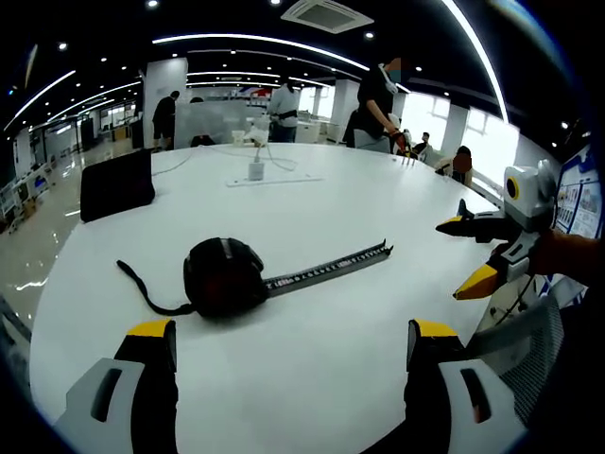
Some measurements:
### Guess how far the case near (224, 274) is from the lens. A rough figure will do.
0.2 m

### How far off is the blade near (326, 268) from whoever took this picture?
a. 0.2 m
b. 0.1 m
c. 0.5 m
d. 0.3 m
d

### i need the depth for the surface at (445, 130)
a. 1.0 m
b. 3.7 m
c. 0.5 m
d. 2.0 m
b

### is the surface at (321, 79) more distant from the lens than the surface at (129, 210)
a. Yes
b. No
a

